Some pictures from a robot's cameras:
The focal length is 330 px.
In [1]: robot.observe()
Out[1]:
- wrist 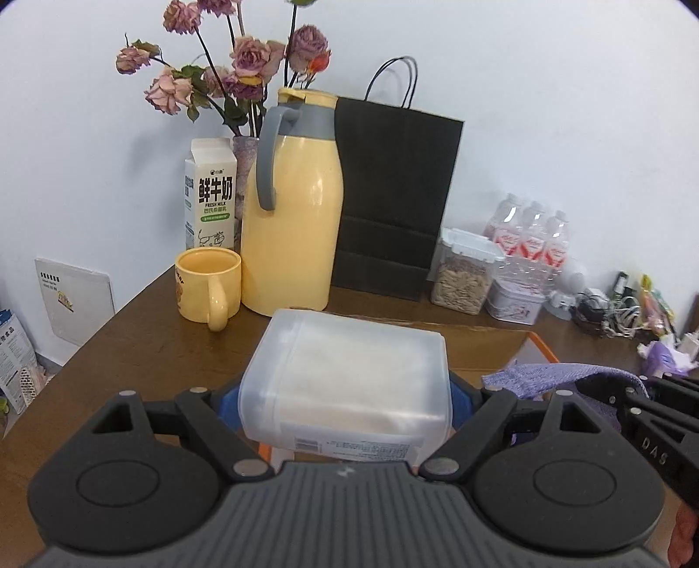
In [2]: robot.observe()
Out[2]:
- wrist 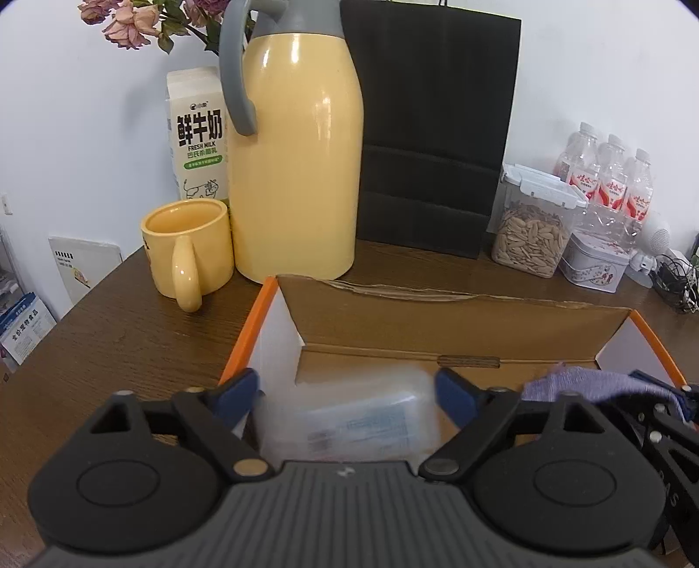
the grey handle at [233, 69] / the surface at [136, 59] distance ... 518 mm
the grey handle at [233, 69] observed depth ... 187 mm
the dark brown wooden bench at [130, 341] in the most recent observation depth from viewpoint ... 252 mm
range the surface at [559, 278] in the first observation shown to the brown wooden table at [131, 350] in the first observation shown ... 801 mm
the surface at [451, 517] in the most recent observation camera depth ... 45 mm
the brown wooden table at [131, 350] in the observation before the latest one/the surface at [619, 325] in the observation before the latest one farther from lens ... The surface at [619, 325] in the observation before the latest one
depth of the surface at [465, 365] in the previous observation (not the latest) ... 413 mm
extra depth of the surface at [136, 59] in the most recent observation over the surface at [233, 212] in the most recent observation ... 116 mm
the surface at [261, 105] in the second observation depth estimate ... 230 mm
